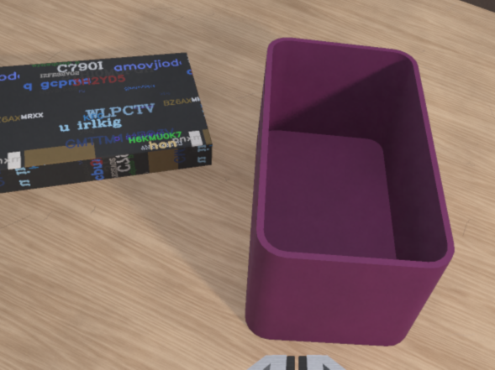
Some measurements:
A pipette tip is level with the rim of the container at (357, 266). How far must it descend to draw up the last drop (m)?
0.09
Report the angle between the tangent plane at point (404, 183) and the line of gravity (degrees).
0
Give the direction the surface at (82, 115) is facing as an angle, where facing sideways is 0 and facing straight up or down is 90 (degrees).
90
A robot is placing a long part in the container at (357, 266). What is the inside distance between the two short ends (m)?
0.18
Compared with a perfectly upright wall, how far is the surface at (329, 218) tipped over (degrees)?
90
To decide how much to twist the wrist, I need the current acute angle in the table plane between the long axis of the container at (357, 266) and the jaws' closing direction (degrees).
90
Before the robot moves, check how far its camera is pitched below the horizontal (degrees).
50
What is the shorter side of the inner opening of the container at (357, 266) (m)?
0.10
